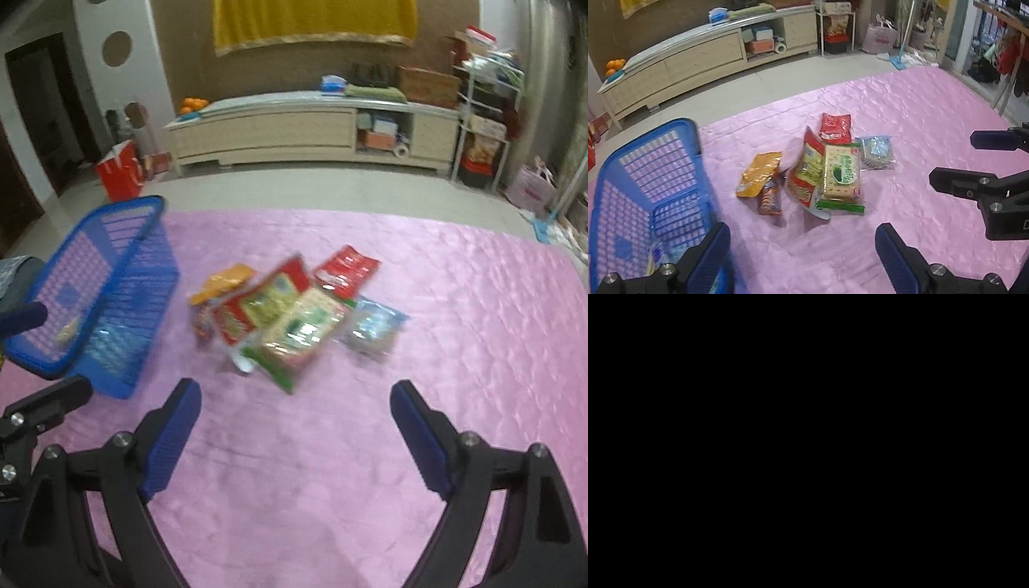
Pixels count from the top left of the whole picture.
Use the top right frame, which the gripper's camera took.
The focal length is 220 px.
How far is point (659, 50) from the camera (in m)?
1.083
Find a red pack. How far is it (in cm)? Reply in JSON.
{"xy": [836, 129], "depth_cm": 41.4}
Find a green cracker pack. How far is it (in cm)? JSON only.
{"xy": [840, 179], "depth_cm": 32.8}
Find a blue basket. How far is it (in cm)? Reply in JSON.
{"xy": [655, 183], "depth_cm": 31.0}
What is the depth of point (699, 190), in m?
0.198
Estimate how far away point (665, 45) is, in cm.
112.4
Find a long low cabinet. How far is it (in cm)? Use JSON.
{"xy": [704, 57], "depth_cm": 128.0}
